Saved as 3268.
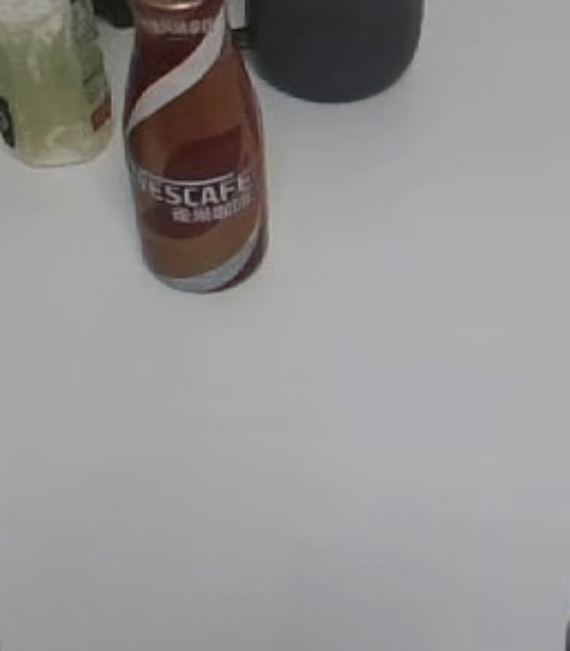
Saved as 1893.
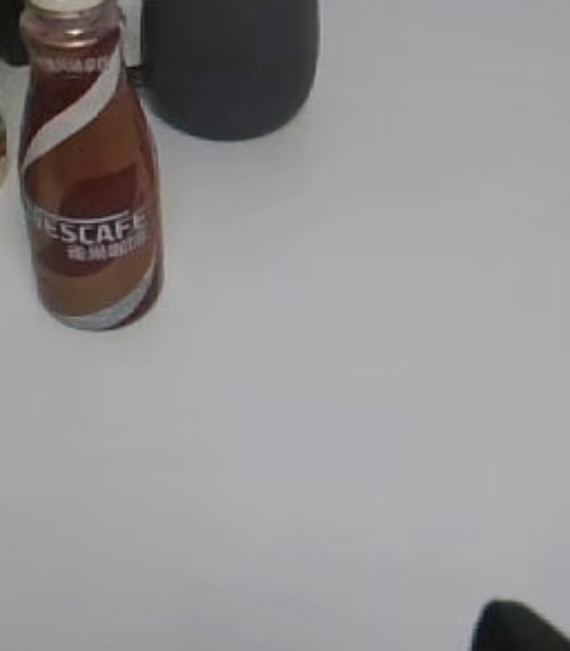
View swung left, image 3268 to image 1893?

no

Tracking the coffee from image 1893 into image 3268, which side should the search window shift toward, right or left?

right

